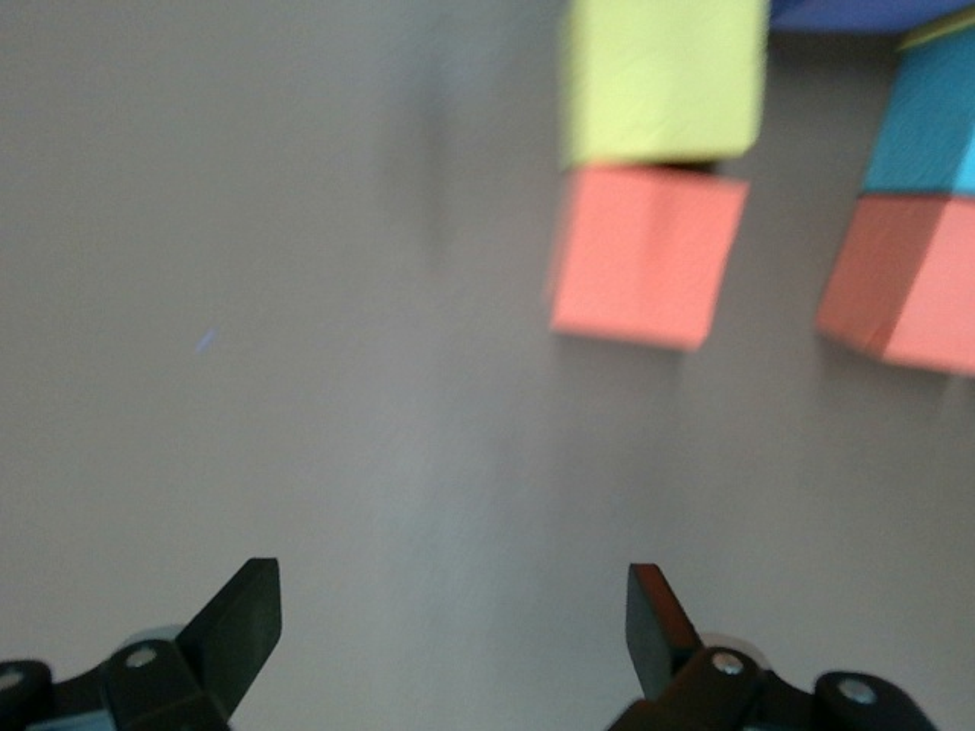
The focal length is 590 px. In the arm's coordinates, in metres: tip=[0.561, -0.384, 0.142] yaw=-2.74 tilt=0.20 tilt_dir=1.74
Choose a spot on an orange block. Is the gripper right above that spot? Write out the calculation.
Orange block: at (642, 252)
Going straight down, the gripper lands at: (486, 410)
Error right in the picture ≈ 0.062 m
Error up in the picture ≈ 0.085 m
Picture right, in the arm's axes = (cos(yaw), sin(yaw)) = (cos(-2.74), sin(-2.74)) = (-0.920, -0.391)
Picture up, in the arm's axes = (-sin(yaw), cos(yaw)) = (0.391, -0.920)
Move = error right × picture right + error up × picture up = 0.062 × (-0.920, -0.391) + 0.085 × (0.391, -0.920) = (-0.024, -0.102) m
New position = tip + move = (0.561, -0.384) + (-0.024, -0.102) = (0.537, -0.486) m
Distance to move = √((-0.024)² + (-0.102)²) = 0.105 m
Lined up (within 0.02 m)? 0.105 ≥ 0.02, so no
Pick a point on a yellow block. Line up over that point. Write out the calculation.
Yellow block: at (661, 75)
Going straight down, the gripper lands at: (486, 410)
Error right in the picture ≈ 0.068 m
Error up in the picture ≈ 0.146 m
Picture right, in the arm's axes = (cos(yaw), sin(yaw)) = (cos(-2.74), sin(-2.74)) = (-0.920, -0.391)
Picture up, in the arm's axes = (-sin(yaw), cos(yaw)) = (0.391, -0.920)
Move = error right × picture right + error up × picture up = 0.068 × (-0.920, -0.391) + 0.146 × (0.391, -0.920) = (-0.005, -0.161) m
New position = tip + move = (0.561, -0.384) + (-0.005, -0.161) = (0.556, -0.545) m
Distance to move = √((-0.005)² + (-0.161)²) = 0.161 m
Lined up before the move (within 0.02 m)? 0.161 ≥ 0.02, so no
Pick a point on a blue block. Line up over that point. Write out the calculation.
Blue block: at (925, 143)
Going straight down, the gripper lands at: (486, 410)
Error right in the picture ≈ 0.178 m
Error up in the picture ≈ 0.124 m
Picture right, in the arm's axes = (cos(yaw), sin(yaw)) = (cos(-2.74), sin(-2.74)) = (-0.920, -0.391)
Picture up, in the arm's axes = (-sin(yaw), cos(yaw)) = (0.391, -0.920)
Move = error right × picture right + error up × picture up = 0.178 × (-0.920, -0.391) + 0.124 × (0.391, -0.920) = (-0.115, -0.184) m
New position = tip + move = (0.561, -0.384) + (-0.115, -0.184) = (0.446, -0.568) m
Distance to move = √((-0.115)² + (-0.184)²) = 0.217 m
Lined up before the move (within 0.02 m)? 0.217 ≥ 0.02, so no
